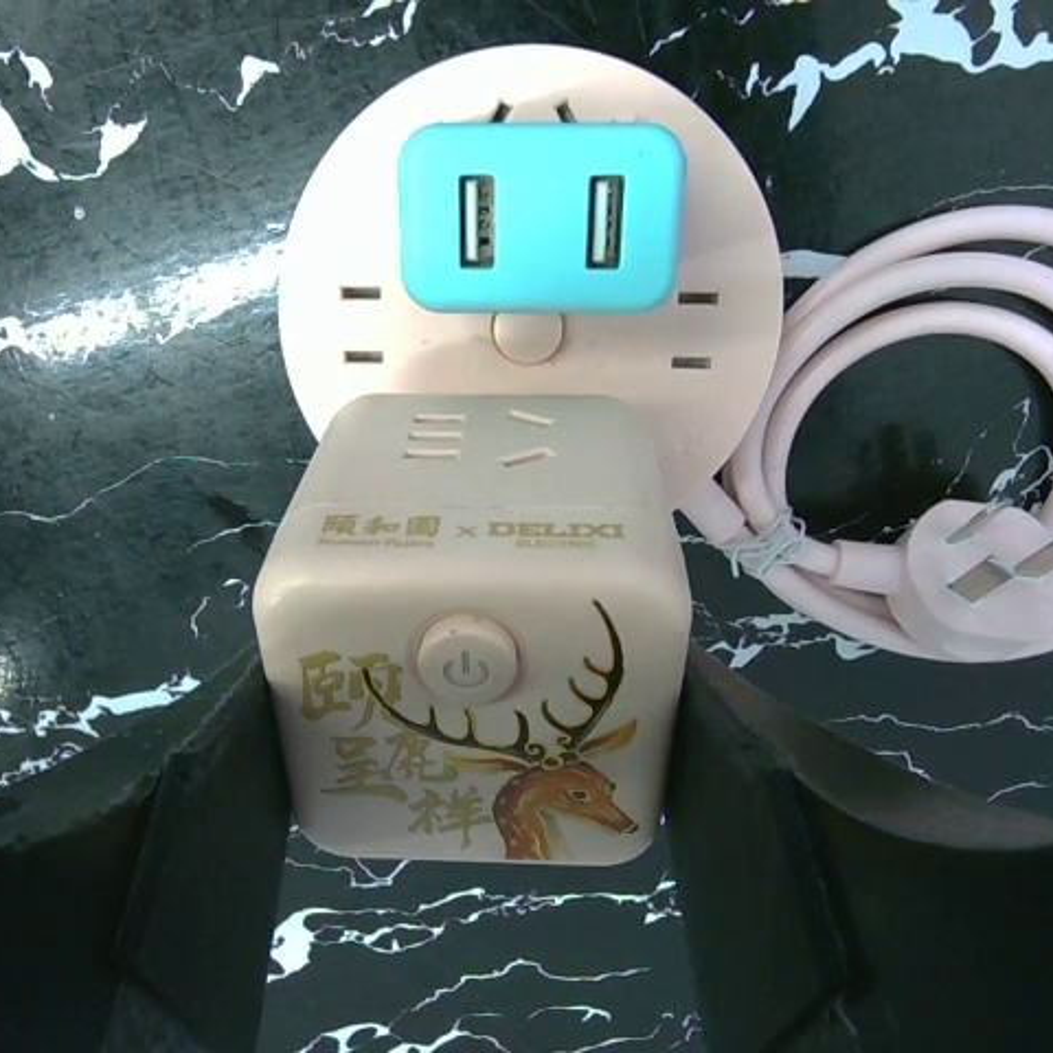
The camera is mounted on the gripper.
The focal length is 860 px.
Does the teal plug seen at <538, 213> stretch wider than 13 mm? Yes.
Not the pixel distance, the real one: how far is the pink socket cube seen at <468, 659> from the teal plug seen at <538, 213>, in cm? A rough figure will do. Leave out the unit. 6
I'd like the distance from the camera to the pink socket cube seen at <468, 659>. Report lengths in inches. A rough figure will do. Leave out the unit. 4
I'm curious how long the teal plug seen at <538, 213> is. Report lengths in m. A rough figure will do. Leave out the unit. 0.04
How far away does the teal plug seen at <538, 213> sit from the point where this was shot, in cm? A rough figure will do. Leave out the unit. 12
